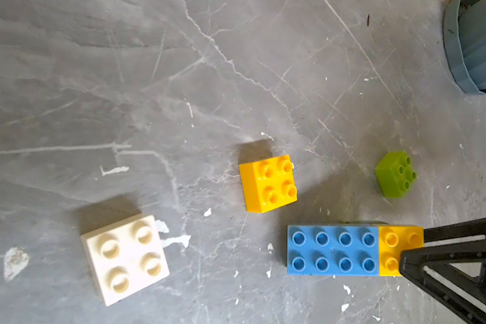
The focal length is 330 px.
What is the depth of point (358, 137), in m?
0.310
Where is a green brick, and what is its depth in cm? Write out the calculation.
Location: (394, 169)
Endpoints: (388, 153), (403, 195)
Size in pixels = √((403 − 388)² + (195 − 153)²) = 45 px
Actual size ≈ 4.0 cm
Depth = focal length × actual size / size in pixels = 330 × 4.0 / 45 = 29.3 cm
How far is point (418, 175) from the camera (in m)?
0.373
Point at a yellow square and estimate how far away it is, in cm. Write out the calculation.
Location: (268, 186)
Endpoints: (243, 189), (293, 180)
Size in pixels = √((293 − 243)² + (189 − 180)²) = 51 px
Actual size ≈ 3.5 cm
Depth = focal length × actual size / size in pixels = 330 × 3.5 / 51 = 22.6 cm
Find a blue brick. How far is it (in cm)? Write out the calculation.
Location: (324, 249)
Endpoints: (287, 250), (378, 250)
Size in pixels = 378 − 287 = 91 px
Actual size ≈ 6.5 cm
Depth = focal length × actual size / size in pixels = 330 × 6.5 / 91 = 23.6 cm
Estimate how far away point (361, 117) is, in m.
0.316
